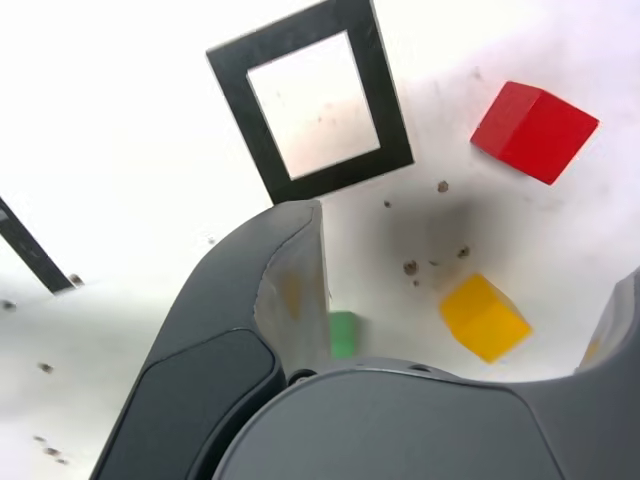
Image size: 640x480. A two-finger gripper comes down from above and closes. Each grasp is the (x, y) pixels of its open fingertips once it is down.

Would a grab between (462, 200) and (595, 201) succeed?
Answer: No

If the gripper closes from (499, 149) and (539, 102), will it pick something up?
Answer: No

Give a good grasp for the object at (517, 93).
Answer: [[450, 156], [594, 102]]

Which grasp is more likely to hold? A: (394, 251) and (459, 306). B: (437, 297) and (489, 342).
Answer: B

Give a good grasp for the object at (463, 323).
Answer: [[439, 326], [502, 277]]

